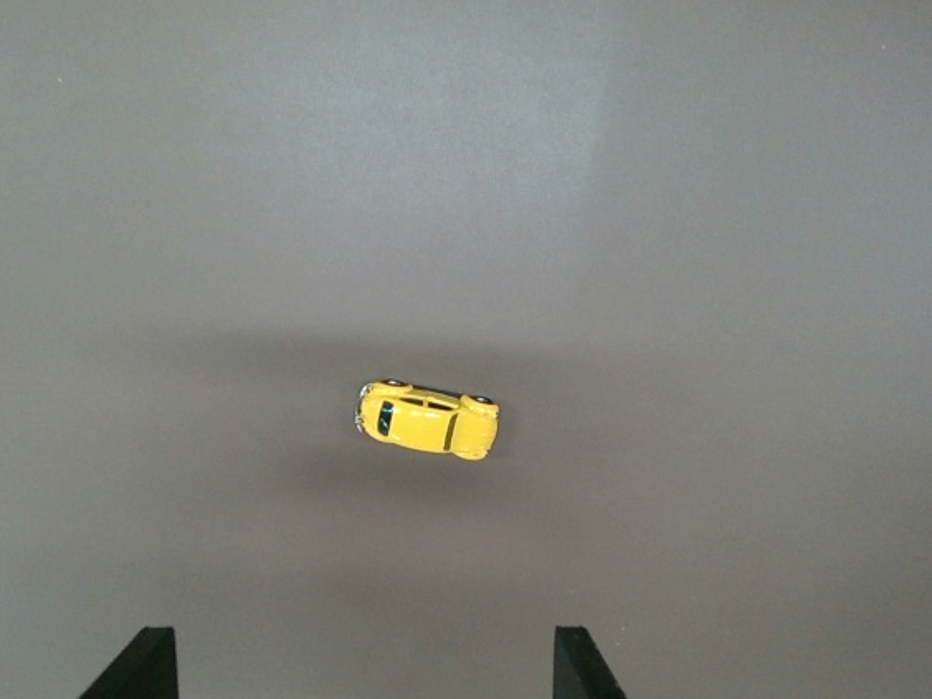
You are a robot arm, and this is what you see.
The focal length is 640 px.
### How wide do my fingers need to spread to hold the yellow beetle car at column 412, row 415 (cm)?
Probably around 4.7 centimeters.

